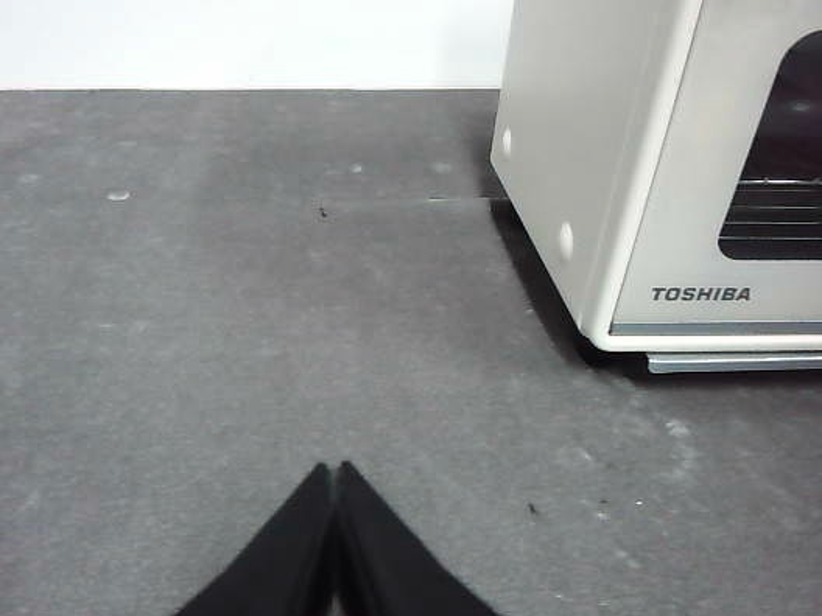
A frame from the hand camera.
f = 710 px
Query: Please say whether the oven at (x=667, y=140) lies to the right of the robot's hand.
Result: yes
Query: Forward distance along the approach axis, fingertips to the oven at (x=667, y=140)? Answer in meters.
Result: ~0.150 meters
